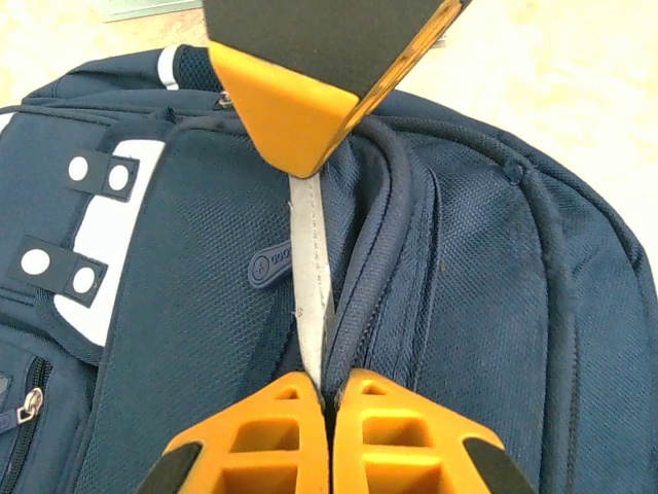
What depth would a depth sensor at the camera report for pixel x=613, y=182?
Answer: 249 mm
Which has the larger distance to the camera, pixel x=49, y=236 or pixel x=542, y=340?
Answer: pixel x=49, y=236
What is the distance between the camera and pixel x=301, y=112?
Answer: 89 mm
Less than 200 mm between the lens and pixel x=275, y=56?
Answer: yes
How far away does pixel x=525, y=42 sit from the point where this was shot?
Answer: 296 mm
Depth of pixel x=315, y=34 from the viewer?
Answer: 73 mm
